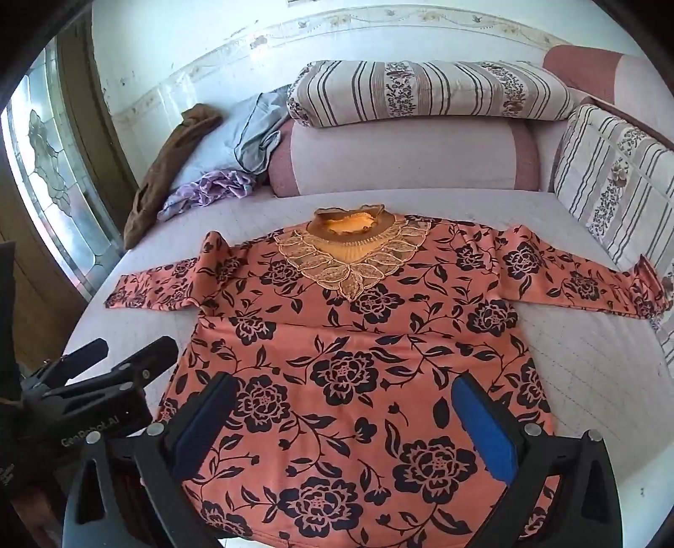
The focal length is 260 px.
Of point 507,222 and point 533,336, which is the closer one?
point 533,336

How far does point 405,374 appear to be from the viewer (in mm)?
252

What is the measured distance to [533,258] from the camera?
31.5 cm

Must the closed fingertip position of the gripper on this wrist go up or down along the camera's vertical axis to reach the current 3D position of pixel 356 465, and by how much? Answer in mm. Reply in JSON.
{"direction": "down", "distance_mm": 116}

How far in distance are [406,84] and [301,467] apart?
0.703 m

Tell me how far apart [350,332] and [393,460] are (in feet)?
0.502

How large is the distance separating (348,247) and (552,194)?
69.9 centimetres

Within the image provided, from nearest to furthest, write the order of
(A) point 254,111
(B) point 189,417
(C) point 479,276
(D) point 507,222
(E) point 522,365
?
1. (B) point 189,417
2. (E) point 522,365
3. (C) point 479,276
4. (D) point 507,222
5. (A) point 254,111

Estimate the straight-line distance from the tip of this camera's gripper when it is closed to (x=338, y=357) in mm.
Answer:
154

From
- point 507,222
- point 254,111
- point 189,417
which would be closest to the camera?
point 189,417

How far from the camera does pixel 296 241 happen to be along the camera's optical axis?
0.456m

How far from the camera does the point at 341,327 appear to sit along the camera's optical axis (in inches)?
12.28

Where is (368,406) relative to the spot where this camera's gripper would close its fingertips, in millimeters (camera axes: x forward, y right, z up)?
(106, 26, -72)

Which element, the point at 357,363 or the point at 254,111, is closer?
the point at 357,363

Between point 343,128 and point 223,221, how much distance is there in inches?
15.81

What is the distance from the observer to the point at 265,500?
177 mm

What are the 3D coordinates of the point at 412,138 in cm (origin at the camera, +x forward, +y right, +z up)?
(57.6, 18.9, 41.1)

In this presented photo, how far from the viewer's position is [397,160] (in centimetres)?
61.9

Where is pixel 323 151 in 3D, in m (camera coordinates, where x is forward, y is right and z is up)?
(0.627, -0.048, 0.386)

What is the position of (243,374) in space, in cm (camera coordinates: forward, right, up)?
(28.3, -11.6, -9.5)

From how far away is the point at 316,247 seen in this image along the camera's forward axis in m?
0.439

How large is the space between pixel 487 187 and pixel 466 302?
0.520m

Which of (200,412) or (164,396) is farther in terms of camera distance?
(164,396)

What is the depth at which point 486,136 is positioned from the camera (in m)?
0.534

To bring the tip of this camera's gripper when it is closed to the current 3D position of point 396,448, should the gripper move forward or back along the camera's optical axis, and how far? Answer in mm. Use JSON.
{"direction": "forward", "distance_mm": 72}

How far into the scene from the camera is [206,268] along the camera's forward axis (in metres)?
0.403

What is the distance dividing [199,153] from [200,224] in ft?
0.845
